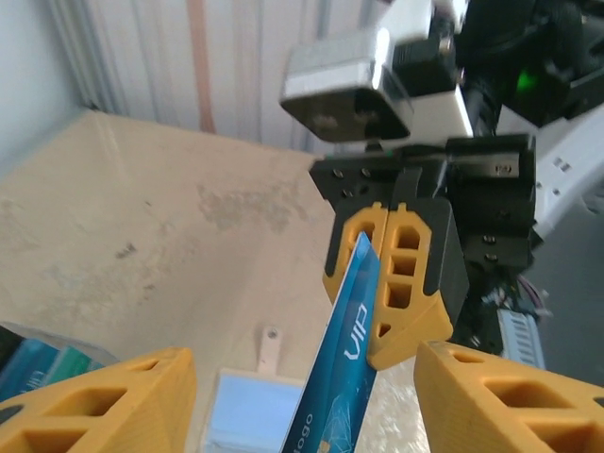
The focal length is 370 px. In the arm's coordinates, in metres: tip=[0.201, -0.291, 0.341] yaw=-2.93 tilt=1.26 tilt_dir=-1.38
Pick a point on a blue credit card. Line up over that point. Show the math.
Blue credit card: at (327, 417)
Where the gripper would land: (294, 406)
Gap right in the image ≈ 0.012 m
Gap up in the image ≈ -0.001 m
Image right, in the arm's axes = (cos(yaw), sin(yaw)) = (cos(-2.93), sin(-2.93)) = (-0.978, -0.210)
Image up, in the arm's axes = (-sin(yaw), cos(yaw)) = (0.210, -0.978)
Move = gap right · image right + gap up · image up = 0.012 · (-0.978, -0.210) + (-0.001) · (0.210, -0.978) = (-0.012, -0.002) m
Target = tip + move = (0.201, -0.291) + (-0.012, -0.002) = (0.189, -0.293) m
Distance to move = √((-0.012)² + (-0.002)²) = 0.012 m
Lined up to begin with (within 0.02 m)? 0.012 < 0.02, so yes
